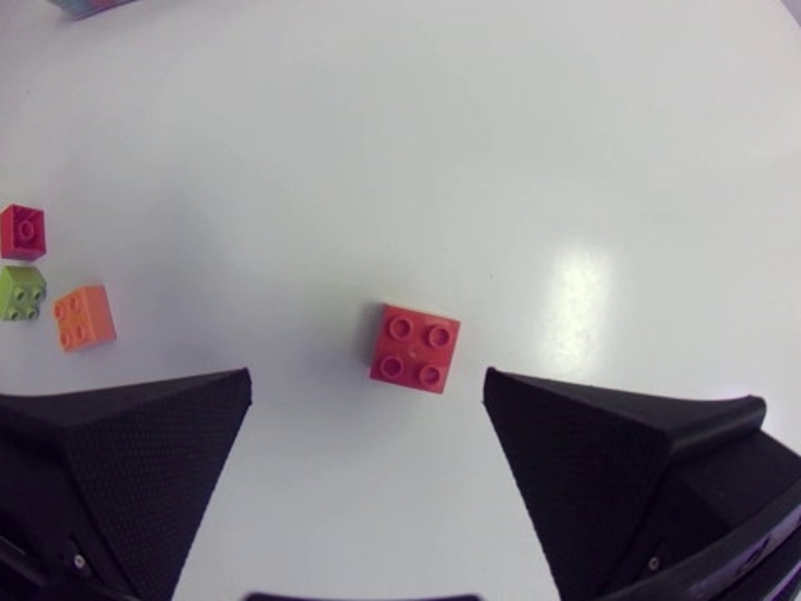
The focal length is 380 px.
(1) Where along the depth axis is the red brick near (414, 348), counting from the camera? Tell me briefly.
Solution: Along the camera's viewing axis, the red brick near (414, 348) is 15.3 cm out.
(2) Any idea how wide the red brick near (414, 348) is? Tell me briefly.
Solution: Width-wise, the red brick near (414, 348) comes in at 3.2 cm.
